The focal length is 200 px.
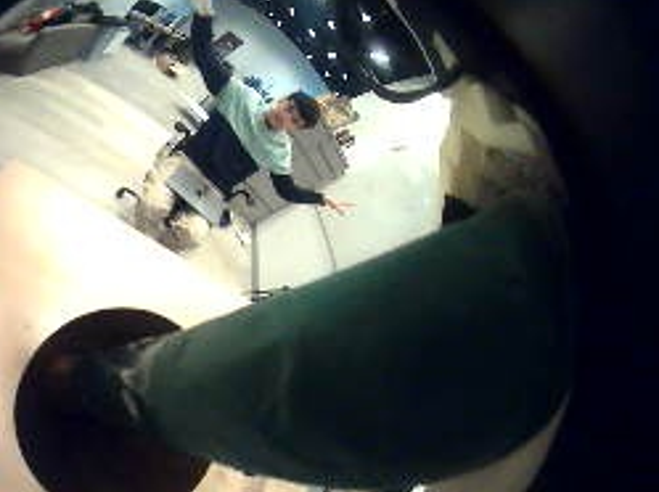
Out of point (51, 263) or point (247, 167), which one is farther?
point (247, 167)

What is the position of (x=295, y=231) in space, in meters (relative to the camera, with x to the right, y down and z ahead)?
(-0.346, -0.154, 2.136)

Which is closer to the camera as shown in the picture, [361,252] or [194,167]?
[194,167]

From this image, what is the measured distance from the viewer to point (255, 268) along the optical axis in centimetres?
201.2

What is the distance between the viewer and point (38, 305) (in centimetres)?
5.1

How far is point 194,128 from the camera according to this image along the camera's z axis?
2.140 metres

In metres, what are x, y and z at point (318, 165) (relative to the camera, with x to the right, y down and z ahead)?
(-0.058, -0.848, 2.195)

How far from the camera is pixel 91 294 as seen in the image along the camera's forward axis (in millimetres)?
141

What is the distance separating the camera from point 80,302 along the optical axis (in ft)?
0.389

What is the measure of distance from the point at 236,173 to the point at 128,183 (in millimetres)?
876

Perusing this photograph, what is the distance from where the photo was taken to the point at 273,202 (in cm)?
236.0

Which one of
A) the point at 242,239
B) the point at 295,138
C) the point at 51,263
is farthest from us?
the point at 242,239

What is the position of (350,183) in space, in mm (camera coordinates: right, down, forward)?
(248, -639, 2233)

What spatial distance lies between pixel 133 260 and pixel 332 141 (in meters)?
2.134

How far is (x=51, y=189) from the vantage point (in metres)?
0.113

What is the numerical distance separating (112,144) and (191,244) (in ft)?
4.430

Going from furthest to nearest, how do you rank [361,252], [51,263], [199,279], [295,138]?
[295,138] > [361,252] > [199,279] > [51,263]

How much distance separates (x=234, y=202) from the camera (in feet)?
7.138

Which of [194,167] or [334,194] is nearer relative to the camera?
[194,167]

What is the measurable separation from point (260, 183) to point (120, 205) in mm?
1488

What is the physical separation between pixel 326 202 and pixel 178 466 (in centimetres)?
110.3

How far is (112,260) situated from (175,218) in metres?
0.547

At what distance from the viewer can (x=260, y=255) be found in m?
2.103
